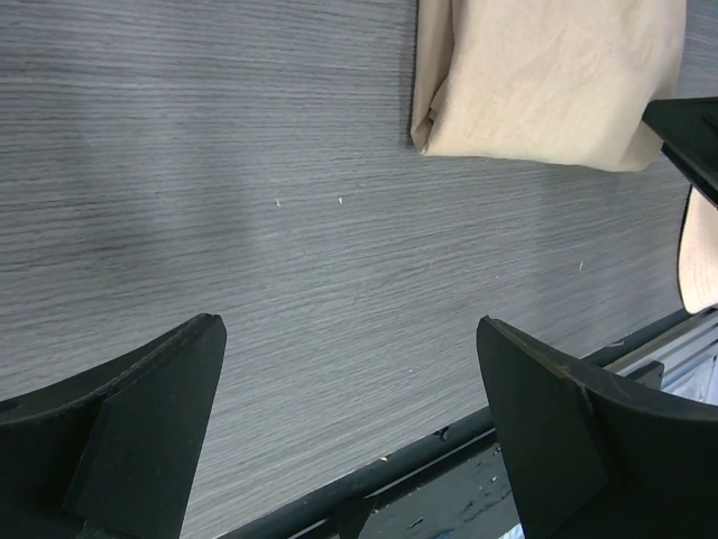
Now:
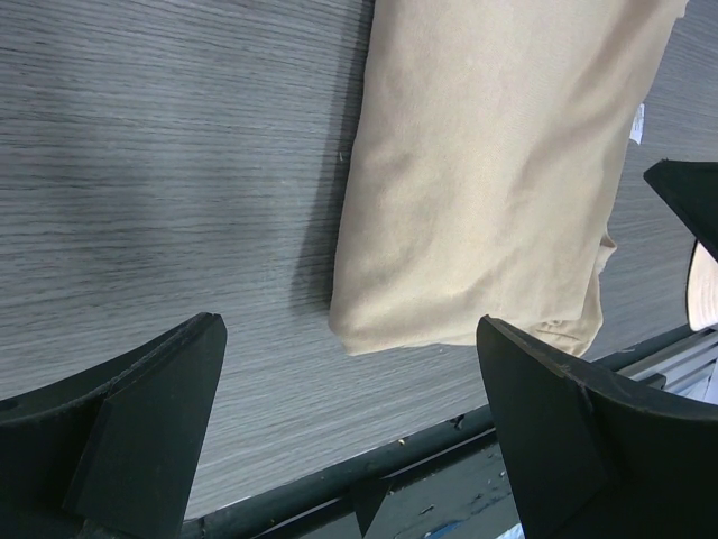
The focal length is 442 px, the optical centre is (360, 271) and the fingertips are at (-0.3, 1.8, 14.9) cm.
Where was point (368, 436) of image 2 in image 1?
[344, 461]
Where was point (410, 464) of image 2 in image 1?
[395, 479]
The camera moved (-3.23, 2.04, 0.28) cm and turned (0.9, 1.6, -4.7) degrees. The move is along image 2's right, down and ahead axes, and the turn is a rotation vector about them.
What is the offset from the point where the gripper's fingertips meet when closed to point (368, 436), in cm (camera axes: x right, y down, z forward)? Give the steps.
Same point in image 1: (344, 461)
Lens distortion: small
Corrected for the turn = (344, 461) rotated by (-0.9, -1.6, 4.7) degrees = (316, 467)
Shift in x = 316 - 368 = -52 px
Pixels from centre = 316 - 360 = -44 px
Depth = (focal length * move right - pixels from centre * move ahead) / shift = (442 * (-3.23) - (-44) * 0.28) / (-52) = (-1427.66 - (-12.32)) / (-52) = -1415.34 / (-52) = 27.2 cm
Right of the camera = (x - centre x) * depth / focal length = (368 - 360) * 27.2 / 442 = 0.5 cm
Down from the camera = (y - centre y) * depth / focal length = (436 - 271) * 27.2 / 442 = 10.2 cm
Offset = (right, down, depth) - fingertips = (0.5, 10.2, 27.2) - (-0.3, 1.8, 14.9) = (0.8, 8.4, 12.3) cm
Would closing now pinch that exact spot? no
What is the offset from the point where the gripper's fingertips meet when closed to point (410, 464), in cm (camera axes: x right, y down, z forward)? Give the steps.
Same point in image 1: (395, 479)
Lens distortion: small
Corrected for the turn = (395, 479) rotated by (-0.9, -1.6, 4.7) degrees = (365, 489)
Shift in x = 365 - 410 = -45 px
Pixels from centre = 365 - 360 = 5 px
Depth = (focal length * move right - pixels from centre * move ahead) / shift = (442 * (-3.23) - 5 * 0.28) / (-45) = (-1427.66 - 1.4) / (-45) = -1429.06 / (-45) = 31.8 cm
Right of the camera = (x - centre x) * depth / focal length = (410 - 360) * 31.8 / 442 = 3.6 cm
Down from the camera = (y - centre y) * depth / focal length = (464 - 271) * 31.8 / 442 = 13.9 cm
Offset = (right, down, depth) - fingertips = (3.6, 13.9, 31.8) - (-0.3, 1.8, 14.9) = (3.9, 12.1, 16.9) cm
Would closing now pinch that exact spot? no
